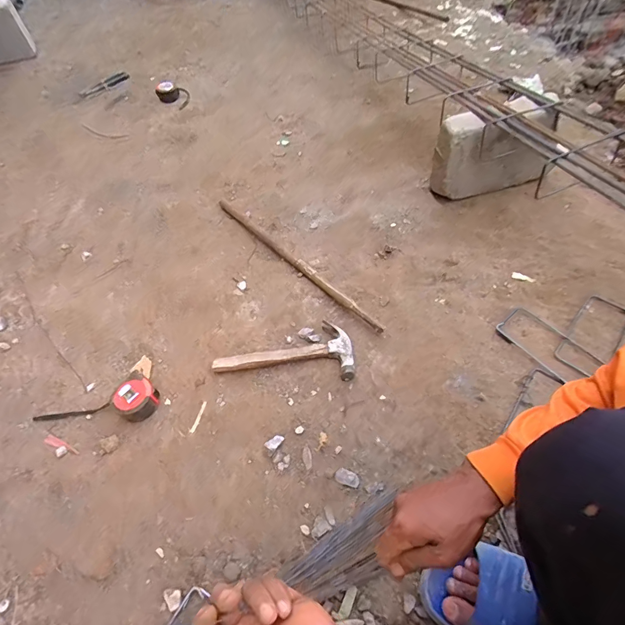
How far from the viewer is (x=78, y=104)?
59.12 inches

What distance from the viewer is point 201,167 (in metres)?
1.204

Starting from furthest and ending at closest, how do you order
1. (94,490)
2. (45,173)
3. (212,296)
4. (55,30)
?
(55,30) → (45,173) → (212,296) → (94,490)

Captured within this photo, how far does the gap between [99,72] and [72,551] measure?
175.6cm

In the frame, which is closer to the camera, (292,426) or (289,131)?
(292,426)

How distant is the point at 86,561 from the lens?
1.964ft

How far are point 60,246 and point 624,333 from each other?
1.285 meters

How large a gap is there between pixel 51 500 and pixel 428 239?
91.3cm

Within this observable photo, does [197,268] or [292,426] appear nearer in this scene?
[292,426]

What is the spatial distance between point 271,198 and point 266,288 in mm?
328

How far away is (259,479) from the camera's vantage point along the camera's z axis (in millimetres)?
662

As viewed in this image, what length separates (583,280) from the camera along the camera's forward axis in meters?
0.856

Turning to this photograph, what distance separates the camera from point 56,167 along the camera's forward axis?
125.8 cm

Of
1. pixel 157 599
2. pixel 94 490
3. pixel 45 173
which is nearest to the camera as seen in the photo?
pixel 157 599

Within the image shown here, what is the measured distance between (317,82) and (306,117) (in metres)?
0.265

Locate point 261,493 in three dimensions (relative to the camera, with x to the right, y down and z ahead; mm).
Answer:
(-84, 294, 649)

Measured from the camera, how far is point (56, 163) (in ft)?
4.161

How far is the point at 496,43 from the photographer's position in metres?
1.565

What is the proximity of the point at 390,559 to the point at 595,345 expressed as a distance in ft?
2.041

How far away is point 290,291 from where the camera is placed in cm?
88.7

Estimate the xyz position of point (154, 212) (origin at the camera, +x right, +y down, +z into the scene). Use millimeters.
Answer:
(-424, -267, 1088)

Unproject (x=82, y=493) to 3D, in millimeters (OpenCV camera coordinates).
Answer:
(-374, 294, 654)

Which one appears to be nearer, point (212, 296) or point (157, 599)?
point (157, 599)
